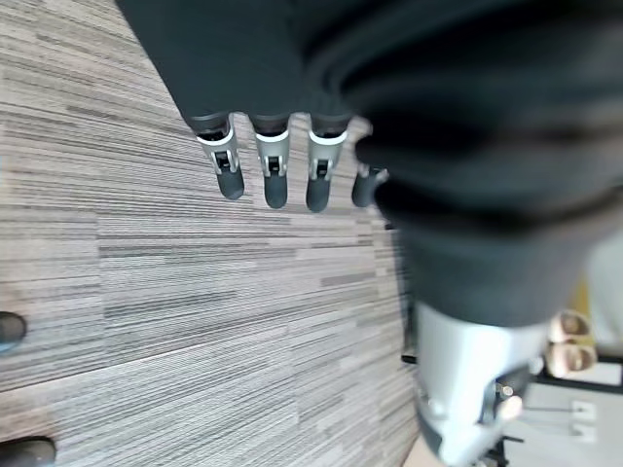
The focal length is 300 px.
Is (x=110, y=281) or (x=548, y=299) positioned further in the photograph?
(x=110, y=281)

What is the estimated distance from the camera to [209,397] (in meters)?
0.662

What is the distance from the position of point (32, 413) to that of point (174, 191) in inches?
17.45

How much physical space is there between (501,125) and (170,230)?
67.6cm

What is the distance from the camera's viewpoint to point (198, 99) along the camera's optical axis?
7.9 cm

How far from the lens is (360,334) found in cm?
103.5

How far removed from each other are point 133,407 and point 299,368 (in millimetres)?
403

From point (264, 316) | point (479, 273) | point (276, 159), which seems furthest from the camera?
point (264, 316)

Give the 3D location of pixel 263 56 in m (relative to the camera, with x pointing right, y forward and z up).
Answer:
(-0.011, 0.062, 0.040)

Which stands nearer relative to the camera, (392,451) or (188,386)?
(188,386)

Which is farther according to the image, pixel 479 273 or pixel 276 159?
pixel 276 159

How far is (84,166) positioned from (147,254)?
186 mm

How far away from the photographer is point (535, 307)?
7.7 cm

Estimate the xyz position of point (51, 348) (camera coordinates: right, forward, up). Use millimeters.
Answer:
(-428, 485, -156)

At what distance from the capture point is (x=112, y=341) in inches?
21.45

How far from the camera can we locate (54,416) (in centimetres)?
47.8

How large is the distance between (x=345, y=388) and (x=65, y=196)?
0.856 metres

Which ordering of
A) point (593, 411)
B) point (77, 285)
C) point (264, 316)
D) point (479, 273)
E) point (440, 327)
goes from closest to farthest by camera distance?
point (479, 273) < point (440, 327) < point (77, 285) < point (264, 316) < point (593, 411)

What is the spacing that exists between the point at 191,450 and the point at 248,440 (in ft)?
0.456

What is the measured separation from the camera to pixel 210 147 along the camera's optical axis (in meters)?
0.126

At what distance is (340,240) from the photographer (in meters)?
1.009

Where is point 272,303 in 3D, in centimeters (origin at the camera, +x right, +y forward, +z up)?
(-12.1, 79.9, -13.7)

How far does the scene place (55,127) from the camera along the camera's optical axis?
20.39 inches
